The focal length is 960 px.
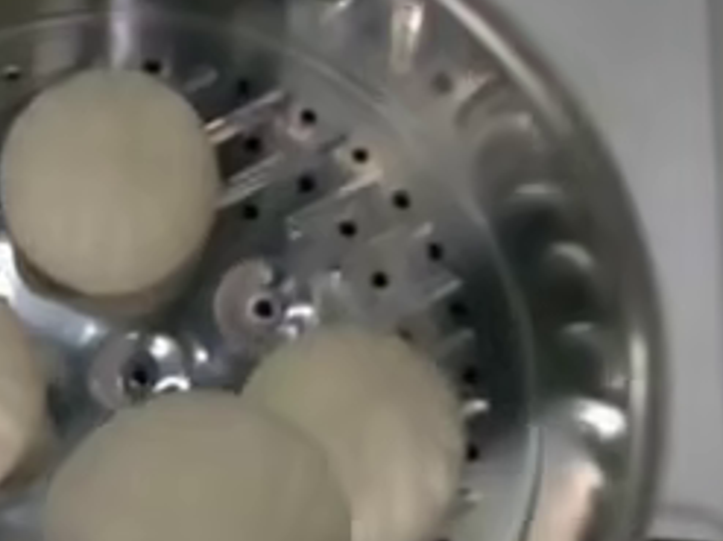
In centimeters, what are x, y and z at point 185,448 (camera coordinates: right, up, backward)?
(-4.2, -4.3, -22.7)

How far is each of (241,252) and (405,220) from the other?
6.2 centimetres

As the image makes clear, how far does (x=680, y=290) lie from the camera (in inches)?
22.73

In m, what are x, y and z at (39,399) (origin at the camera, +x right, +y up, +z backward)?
(-0.103, -0.041, -0.293)

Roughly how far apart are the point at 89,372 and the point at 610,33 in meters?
0.42

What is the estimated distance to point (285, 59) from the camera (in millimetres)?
373

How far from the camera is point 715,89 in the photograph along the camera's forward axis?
0.63 metres

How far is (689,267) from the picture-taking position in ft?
1.92

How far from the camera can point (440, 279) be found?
364 millimetres

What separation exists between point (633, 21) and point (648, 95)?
49 millimetres

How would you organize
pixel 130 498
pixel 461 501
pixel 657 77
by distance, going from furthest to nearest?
pixel 657 77
pixel 461 501
pixel 130 498

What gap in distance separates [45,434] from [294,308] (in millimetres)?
99

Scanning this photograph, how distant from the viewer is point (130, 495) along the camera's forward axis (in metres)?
0.22

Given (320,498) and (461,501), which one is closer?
(320,498)

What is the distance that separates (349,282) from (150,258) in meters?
0.07

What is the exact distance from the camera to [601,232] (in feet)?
0.99

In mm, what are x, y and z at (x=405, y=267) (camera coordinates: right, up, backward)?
(14, 1, -362)

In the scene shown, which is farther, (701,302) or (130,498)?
(701,302)

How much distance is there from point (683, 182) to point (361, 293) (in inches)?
12.28

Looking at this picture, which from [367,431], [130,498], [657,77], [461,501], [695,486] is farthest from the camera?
[657,77]

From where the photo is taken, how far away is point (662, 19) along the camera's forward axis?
0.64m

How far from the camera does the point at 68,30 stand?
35.9 centimetres
